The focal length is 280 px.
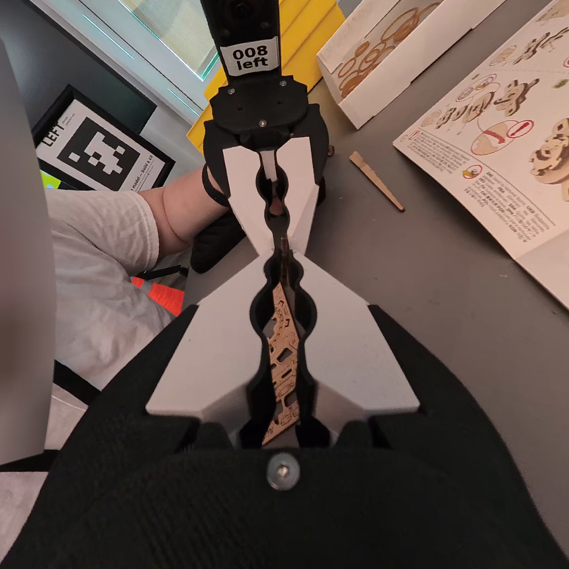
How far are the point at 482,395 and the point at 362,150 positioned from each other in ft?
0.73

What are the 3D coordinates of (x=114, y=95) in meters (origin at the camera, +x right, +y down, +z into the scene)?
(-0.715, -0.800, 1.168)

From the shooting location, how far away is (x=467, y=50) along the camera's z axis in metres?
0.21

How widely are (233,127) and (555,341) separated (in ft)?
0.71

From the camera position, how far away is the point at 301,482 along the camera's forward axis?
5.0cm

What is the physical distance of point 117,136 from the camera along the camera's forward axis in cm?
81.4

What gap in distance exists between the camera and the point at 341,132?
0.30 meters

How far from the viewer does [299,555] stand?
4.3 cm

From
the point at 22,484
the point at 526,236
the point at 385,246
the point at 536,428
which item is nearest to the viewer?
the point at 536,428

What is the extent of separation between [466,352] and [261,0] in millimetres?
216

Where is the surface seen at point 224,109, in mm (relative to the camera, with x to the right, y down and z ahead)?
(-45, -131, 207)

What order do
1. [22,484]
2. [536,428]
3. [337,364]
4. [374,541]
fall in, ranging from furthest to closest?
[22,484], [536,428], [337,364], [374,541]

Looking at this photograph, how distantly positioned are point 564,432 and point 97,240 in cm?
44.0

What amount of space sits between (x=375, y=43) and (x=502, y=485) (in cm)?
43.8

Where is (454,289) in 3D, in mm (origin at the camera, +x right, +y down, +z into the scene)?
(89, 2, 147)

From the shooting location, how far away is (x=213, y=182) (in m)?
0.34

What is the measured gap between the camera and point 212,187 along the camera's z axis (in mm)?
352

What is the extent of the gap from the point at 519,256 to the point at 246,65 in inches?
8.37

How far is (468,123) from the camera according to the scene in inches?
6.61

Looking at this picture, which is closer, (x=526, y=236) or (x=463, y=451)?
(x=463, y=451)

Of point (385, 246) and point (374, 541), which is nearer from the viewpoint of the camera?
point (374, 541)

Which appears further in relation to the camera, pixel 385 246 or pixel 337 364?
pixel 385 246

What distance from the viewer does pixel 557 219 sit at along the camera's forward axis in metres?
0.12
